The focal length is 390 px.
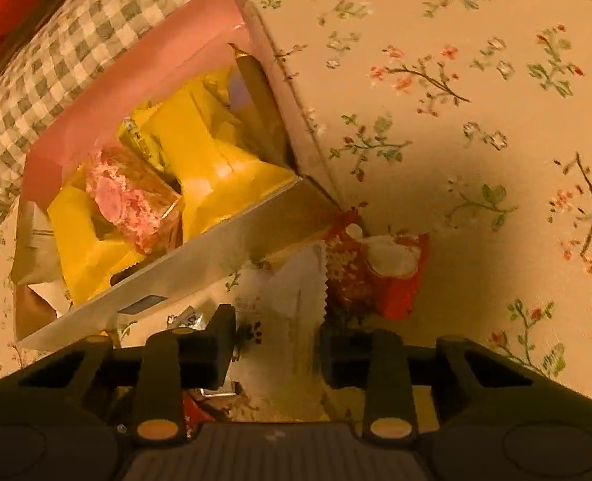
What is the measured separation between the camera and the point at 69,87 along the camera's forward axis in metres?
0.307

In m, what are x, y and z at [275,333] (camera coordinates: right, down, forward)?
(-0.006, 0.030, 0.126)

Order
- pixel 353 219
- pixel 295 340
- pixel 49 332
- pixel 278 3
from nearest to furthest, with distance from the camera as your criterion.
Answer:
pixel 295 340 → pixel 353 219 → pixel 49 332 → pixel 278 3

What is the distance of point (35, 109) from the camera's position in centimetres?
31.4

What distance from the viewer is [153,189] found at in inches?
8.05

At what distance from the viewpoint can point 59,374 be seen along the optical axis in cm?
7.3

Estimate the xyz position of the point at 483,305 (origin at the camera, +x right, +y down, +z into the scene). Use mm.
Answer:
(79, 28, 152)

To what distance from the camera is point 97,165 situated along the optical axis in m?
0.213

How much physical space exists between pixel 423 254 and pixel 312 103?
0.121m

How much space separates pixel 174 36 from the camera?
26.9 cm

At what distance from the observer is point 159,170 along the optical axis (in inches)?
8.97

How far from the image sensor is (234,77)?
21.8 cm

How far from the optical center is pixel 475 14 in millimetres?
191

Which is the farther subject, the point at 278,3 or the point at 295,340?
the point at 278,3

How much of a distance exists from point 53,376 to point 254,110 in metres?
0.166

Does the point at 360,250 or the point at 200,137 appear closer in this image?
the point at 360,250

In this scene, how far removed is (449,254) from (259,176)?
94mm

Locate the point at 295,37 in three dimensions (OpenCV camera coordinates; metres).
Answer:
(0.001, -0.139, 0.247)

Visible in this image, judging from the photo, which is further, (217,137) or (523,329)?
(217,137)

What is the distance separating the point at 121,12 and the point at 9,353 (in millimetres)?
340

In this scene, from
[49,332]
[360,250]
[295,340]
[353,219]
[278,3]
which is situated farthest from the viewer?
[278,3]

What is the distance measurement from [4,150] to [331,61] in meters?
0.347

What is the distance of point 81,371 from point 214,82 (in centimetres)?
18.7
